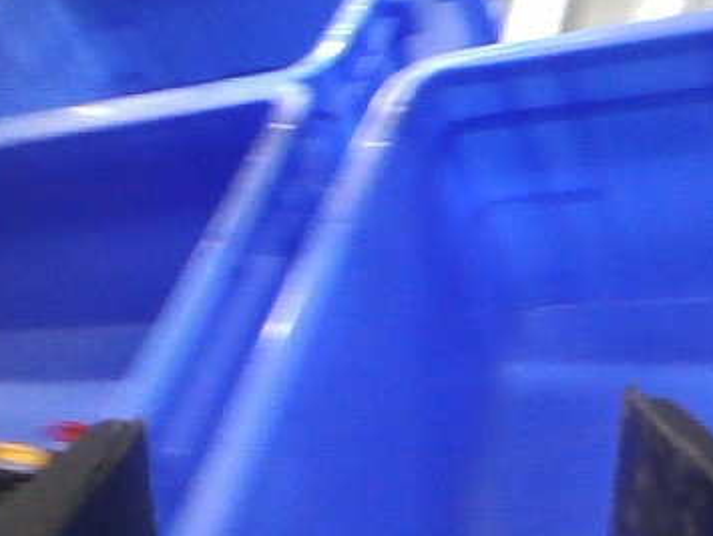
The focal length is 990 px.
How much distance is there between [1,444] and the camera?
2.009 ft

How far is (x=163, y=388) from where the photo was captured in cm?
36.6

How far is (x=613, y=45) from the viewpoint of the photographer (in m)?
0.422

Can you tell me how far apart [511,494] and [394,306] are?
0.117 metres

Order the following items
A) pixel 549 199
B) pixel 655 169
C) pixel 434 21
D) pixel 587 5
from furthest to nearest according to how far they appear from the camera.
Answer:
pixel 587 5, pixel 434 21, pixel 549 199, pixel 655 169

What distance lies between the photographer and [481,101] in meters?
0.462

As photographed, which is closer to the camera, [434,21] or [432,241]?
[432,241]

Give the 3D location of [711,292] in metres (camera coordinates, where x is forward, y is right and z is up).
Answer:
(0.502, 0.180, -0.012)

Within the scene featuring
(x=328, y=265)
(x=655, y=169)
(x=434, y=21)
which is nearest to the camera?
(x=328, y=265)

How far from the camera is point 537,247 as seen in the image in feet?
1.696

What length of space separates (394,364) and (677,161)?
0.164 metres

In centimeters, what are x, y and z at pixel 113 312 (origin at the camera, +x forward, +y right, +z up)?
(67.2, -16.4, -3.0)

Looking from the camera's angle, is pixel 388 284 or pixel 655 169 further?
pixel 655 169

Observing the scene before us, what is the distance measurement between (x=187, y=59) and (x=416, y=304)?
55.7 centimetres

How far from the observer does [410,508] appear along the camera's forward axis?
0.412m

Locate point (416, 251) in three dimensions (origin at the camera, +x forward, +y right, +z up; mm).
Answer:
(447, 27, 7)

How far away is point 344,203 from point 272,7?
49.6 cm

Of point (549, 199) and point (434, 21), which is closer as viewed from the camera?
point (549, 199)

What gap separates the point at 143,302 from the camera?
0.655 metres

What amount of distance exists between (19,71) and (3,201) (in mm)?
285

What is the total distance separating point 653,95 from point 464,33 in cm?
29.6

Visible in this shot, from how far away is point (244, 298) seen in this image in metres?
0.415

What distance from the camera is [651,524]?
105 mm
